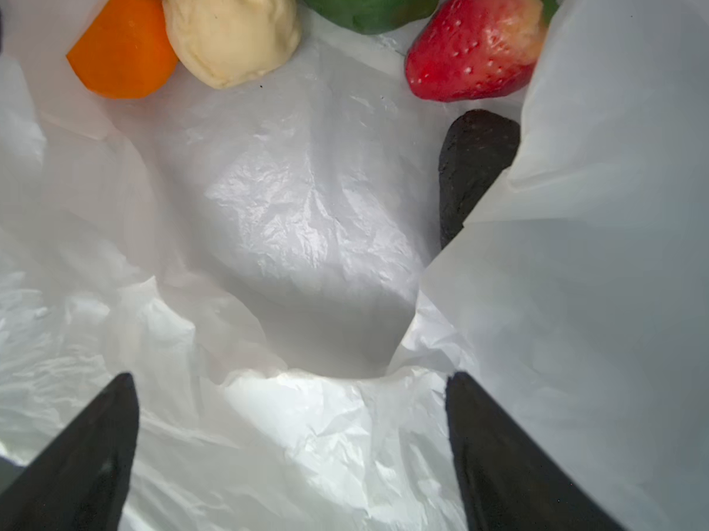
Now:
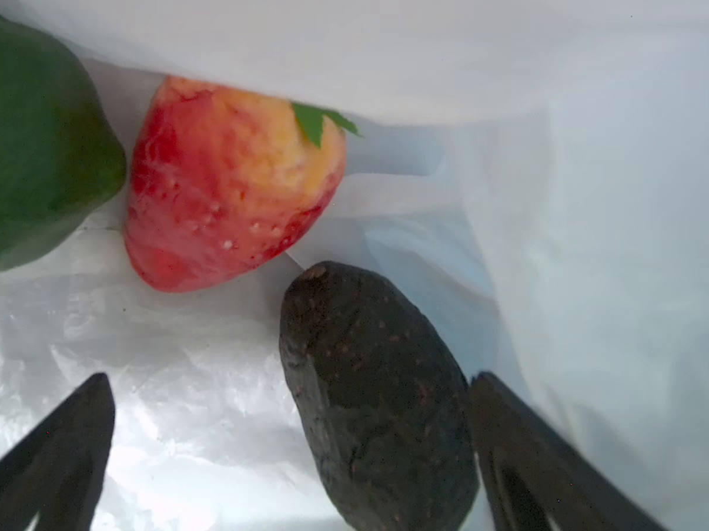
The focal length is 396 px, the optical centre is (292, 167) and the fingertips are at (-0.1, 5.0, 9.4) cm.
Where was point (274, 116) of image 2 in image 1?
[532, 4]
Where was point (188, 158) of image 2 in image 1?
[474, 12]
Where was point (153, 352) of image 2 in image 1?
[386, 128]
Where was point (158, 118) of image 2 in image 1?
out of view
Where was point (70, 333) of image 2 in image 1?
[352, 95]
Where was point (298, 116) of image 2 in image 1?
[544, 9]
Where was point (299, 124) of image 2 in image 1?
[542, 13]
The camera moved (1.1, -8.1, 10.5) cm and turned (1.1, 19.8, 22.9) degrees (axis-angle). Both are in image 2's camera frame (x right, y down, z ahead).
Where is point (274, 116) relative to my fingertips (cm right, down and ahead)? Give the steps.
Match in image 1: (532, 4)
Lens distortion: small, but non-square pixels can throw off triangulation
Estimated depth ≈ 10.0 cm
Right of the camera = (x - centre x) × depth / focal length = (274 - 292) × 10.0 / 396 = -0.5 cm
Down from the camera = (y - centre y) × depth / focal length = (116 - 167) × 10.0 / 396 = -1.3 cm
Offset = (right, down, depth) - fingertips = (-0.5, -1.3, 10.0) - (-0.1, 5.0, 9.4) = (-0.4, -6.3, 0.6) cm
Between the fingers? no
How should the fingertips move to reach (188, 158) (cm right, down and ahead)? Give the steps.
Match in image 1: (474, 12)
Lens distortion: small, but non-square pixels can throw off triangulation
Estimated depth ≈ 10.0 cm
Right of the camera = (x - centre x) × depth / focal length = (188 - 292) × 10.0 / 396 = -2.6 cm
Down from the camera = (y - centre y) × depth / focal length = (158 - 167) × 10.0 / 396 = -0.2 cm
Offset = (right, down, depth) - fingertips = (-2.6, -0.2, 10.0) - (-0.1, 5.0, 9.4) = (-2.5, -5.2, 0.6) cm
Between the fingers? no
